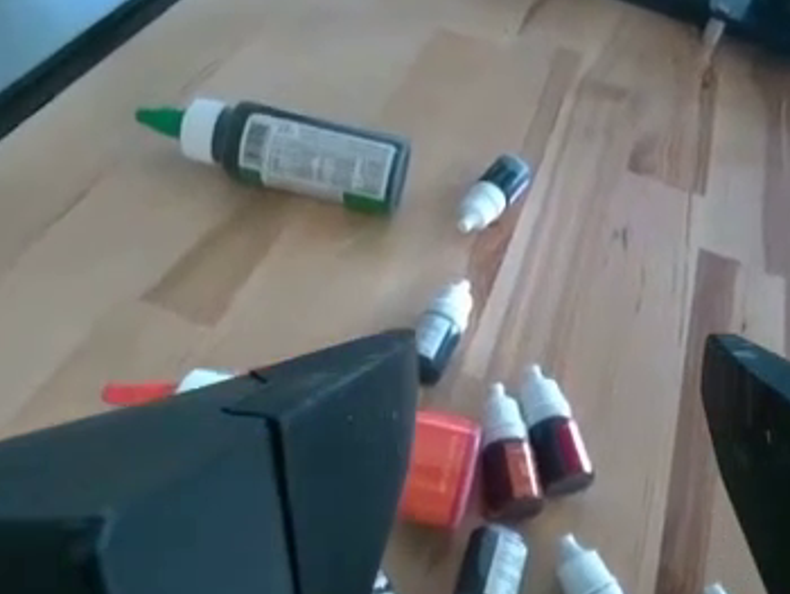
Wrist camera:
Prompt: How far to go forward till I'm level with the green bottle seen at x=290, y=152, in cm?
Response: 20.5 cm

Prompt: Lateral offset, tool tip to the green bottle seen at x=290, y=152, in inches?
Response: 3.9 in to the left

